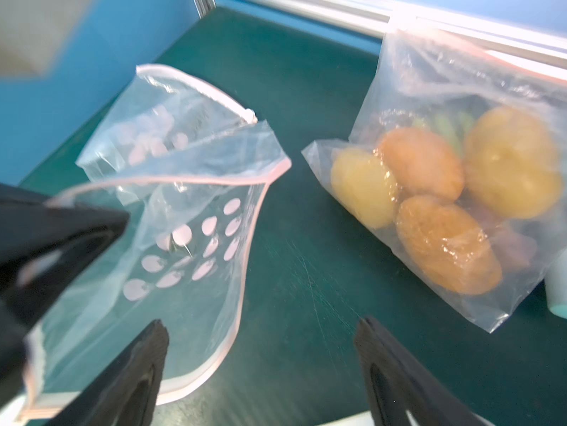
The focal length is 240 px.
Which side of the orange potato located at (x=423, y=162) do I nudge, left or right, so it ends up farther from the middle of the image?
left
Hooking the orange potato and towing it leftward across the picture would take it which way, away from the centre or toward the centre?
toward the centre
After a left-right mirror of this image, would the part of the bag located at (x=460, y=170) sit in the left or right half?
left
